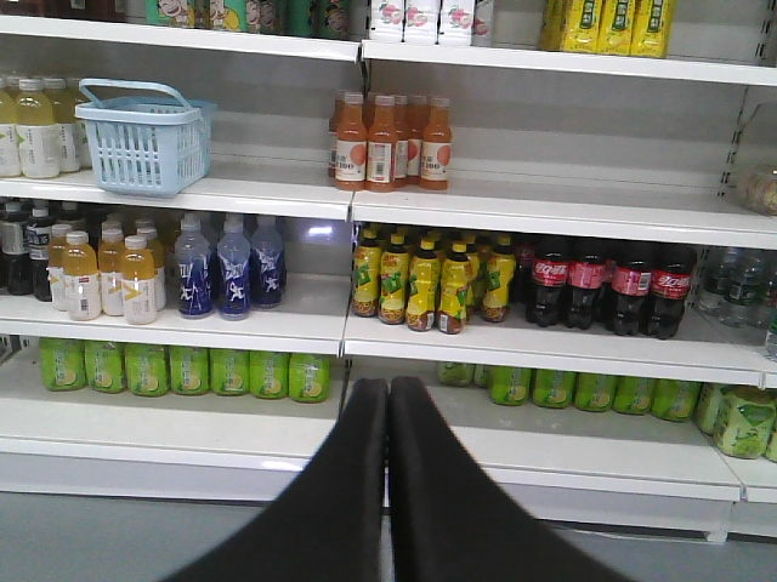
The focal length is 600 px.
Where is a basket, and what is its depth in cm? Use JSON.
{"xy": [140, 138], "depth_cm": 107.4}
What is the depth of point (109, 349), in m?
1.42
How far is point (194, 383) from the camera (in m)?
1.31
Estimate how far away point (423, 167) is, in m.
1.34
